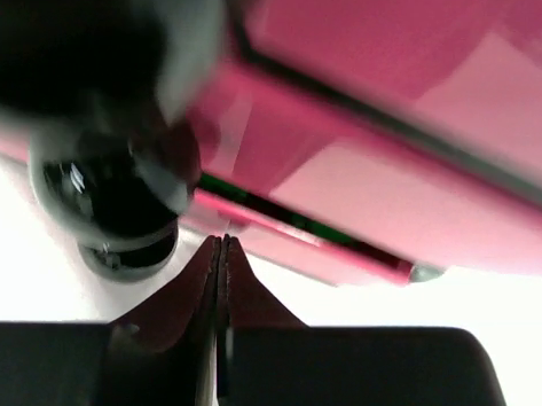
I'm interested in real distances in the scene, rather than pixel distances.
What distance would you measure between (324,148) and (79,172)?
0.043 meters

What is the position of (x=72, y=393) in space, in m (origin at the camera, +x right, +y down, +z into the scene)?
(-0.014, 0.013, 0.030)

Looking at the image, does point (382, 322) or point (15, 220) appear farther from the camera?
point (382, 322)

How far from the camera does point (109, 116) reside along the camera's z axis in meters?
0.070

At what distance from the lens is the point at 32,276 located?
15.6 centimetres

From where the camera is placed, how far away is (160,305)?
0.289ft

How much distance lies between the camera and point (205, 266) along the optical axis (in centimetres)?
11.4

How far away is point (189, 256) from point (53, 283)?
0.050m

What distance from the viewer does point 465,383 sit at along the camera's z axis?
33 millimetres

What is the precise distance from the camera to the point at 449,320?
0.192m

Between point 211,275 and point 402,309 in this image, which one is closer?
point 211,275

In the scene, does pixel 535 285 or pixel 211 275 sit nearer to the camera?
pixel 211 275

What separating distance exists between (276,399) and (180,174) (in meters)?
0.056

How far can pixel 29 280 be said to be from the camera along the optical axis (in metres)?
0.156

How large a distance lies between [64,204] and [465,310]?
0.174 m

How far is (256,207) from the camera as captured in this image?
12.5 centimetres

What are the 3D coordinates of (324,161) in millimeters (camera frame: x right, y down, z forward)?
(10, -8, 86)
